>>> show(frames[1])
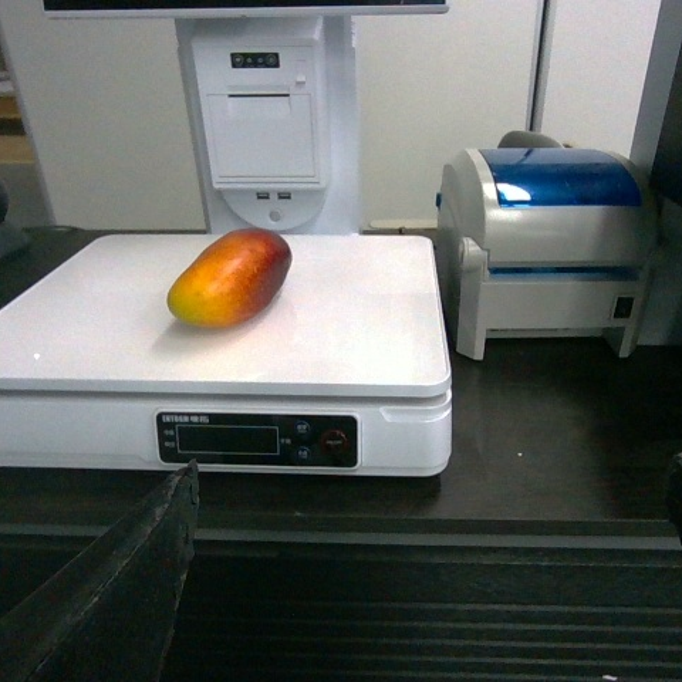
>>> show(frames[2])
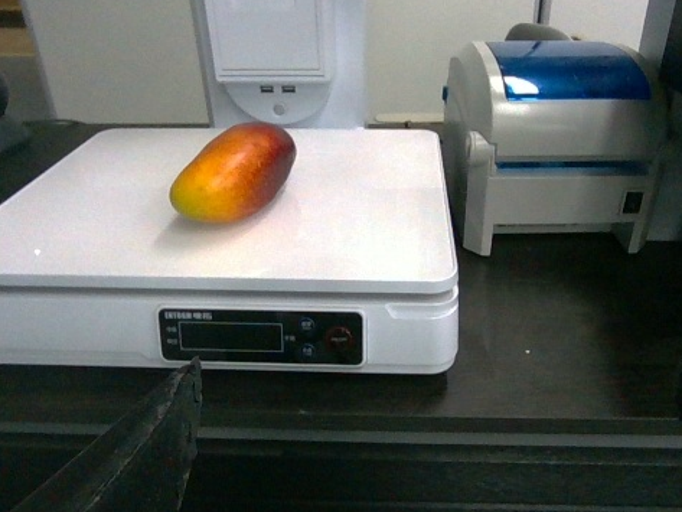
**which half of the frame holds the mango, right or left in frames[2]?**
left

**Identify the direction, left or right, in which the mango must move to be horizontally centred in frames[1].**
right

